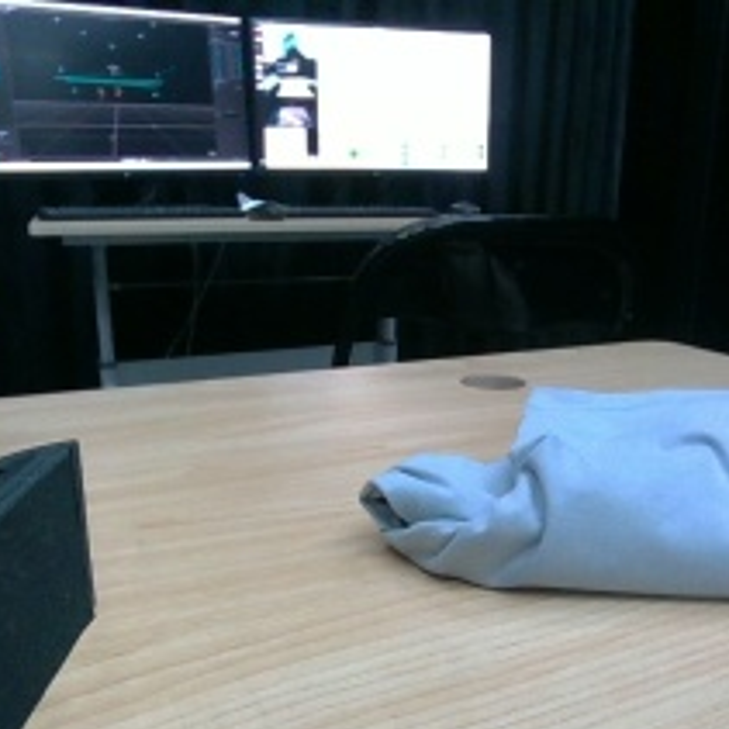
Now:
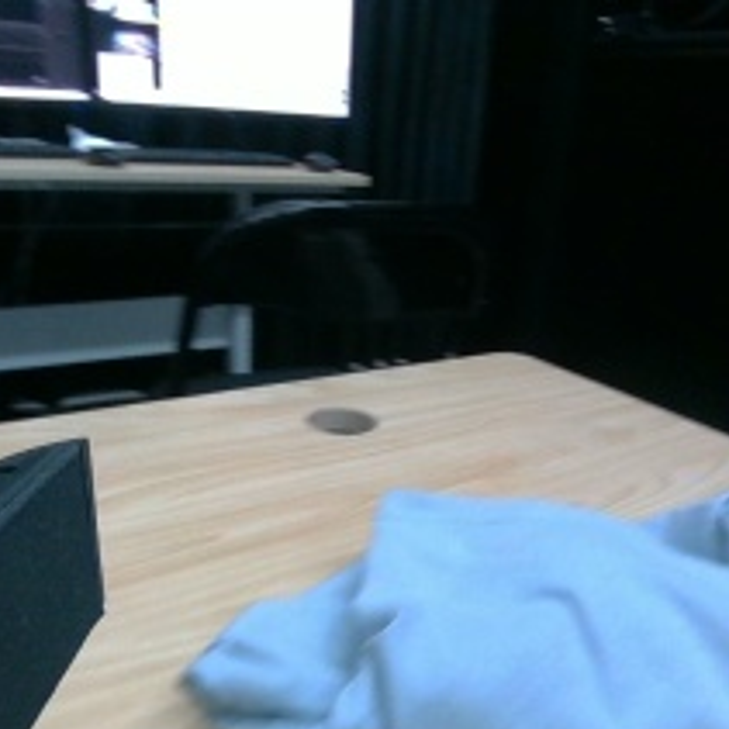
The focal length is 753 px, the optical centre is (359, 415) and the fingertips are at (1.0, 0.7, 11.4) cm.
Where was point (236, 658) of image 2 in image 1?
[409, 476]
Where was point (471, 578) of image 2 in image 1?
[616, 432]
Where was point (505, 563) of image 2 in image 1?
[647, 425]
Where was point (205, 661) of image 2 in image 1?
[382, 477]
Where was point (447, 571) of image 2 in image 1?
[594, 428]
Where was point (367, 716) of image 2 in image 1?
[526, 508]
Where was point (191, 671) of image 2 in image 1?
[370, 484]
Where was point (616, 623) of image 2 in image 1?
out of view
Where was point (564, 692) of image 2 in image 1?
[709, 502]
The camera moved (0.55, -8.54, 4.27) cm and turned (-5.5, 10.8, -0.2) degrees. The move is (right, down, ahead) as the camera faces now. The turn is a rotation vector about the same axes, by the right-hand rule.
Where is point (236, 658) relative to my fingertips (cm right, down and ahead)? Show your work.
In image 1: (409, 476)
Lens distortion: small
Corrected for the turn = (409, 476) rotated by (5.5, -10.8, 0.2) degrees = (266, 403)
Disparity in y = 403 - 658 = -255 px
Pixels from centre = 403 - 415 = -12 px
Depth = (focal length * move down - pixels from centre * move ahead) / disparity = (753 * (-8.54) - (-12) * 4.27) / (-255) = (-6430.62 - (-51.24)) / (-255) = -6379.38 / (-255) = 25.0 cm
Right of the camera = (x - centre x) * depth / focal length = (236 - 359) * 25.0 / 753 = -4.1 cm
Down from the camera = (y - centre y) * depth / focal length = (658 - 415) * 25.0 / 753 = 8.1 cm
From the fingertips = (right, down, depth) - fingertips = (-4.1, 8.1, 25.0) - (1.0, 0.7, 11.4) = (-5.1, 7.4, 13.6) cm
Is that point where the fingertips would close? no
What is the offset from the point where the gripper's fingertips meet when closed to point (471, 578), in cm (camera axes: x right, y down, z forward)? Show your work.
In image 1: (616, 432)
Lens distortion: small
Corrected for the turn = (616, 432) rotated by (5.5, -10.8, 0.2) degrees = (466, 361)
Disparity in y = 361 - 578 = -217 px
Pixels from centre = 361 - 415 = -54 px
Depth = (focal length * move down - pixels from centre * move ahead) / disparity = (753 * (-8.54) - (-54) * 4.27) / (-217) = (-6430.62 - (-230.58)) / (-217) = -6200.04 / (-217) = 28.6 cm
Right of the camera = (x - centre x) * depth / focal length = (471 - 359) * 28.6 / 753 = 4.3 cm
Down from the camera = (y - centre y) * depth / focal length = (578 - 415) * 28.6 / 753 = 6.2 cm
From the fingertips = (right, down, depth) - fingertips = (4.3, 6.2, 28.6) - (1.0, 0.7, 11.4) = (3.3, 5.5, 17.2) cm
Is that point where the fingertips would close? no
